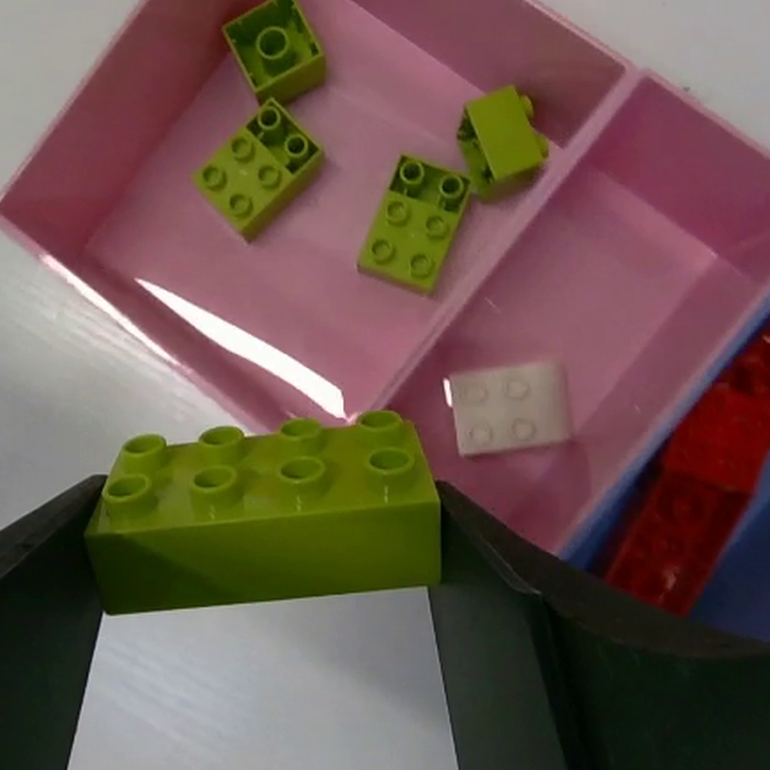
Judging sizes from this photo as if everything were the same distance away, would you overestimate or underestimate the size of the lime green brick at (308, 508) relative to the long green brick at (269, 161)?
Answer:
overestimate
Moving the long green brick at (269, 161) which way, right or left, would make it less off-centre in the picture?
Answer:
right
